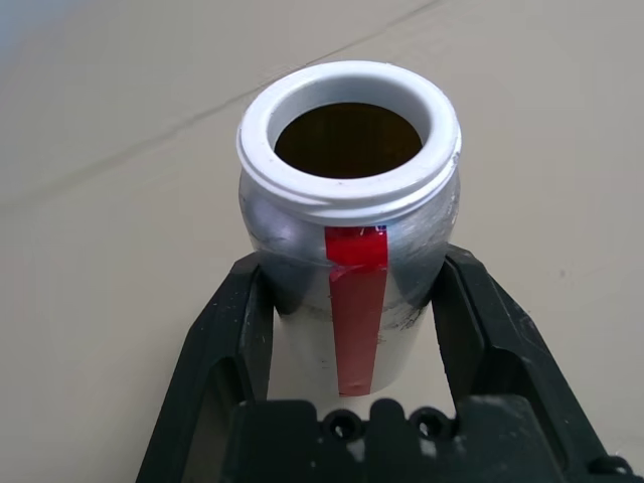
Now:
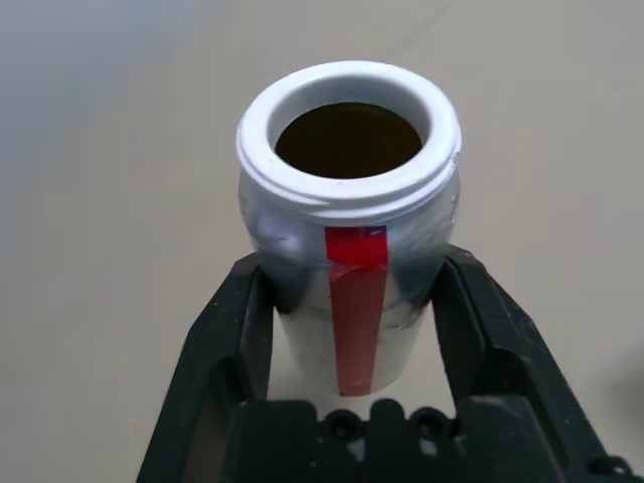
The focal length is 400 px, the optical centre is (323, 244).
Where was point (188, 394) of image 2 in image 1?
on the gripper
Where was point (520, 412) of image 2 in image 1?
on the gripper
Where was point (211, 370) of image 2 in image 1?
on the gripper
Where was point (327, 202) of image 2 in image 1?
moved
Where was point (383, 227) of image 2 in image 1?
moved
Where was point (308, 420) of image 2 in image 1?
on the gripper
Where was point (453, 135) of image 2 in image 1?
on the gripper
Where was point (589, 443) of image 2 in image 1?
on the gripper
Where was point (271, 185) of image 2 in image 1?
moved
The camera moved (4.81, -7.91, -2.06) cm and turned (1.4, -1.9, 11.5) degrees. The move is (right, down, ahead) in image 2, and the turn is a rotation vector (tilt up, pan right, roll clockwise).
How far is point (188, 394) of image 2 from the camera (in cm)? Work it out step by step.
In image 1: it moves with the camera, so can't triangulate
Estimated depth ~ 7.3 cm
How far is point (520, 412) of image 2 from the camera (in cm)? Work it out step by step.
In image 1: it moves with the camera, so can't triangulate
Estimated depth ~ 6.2 cm
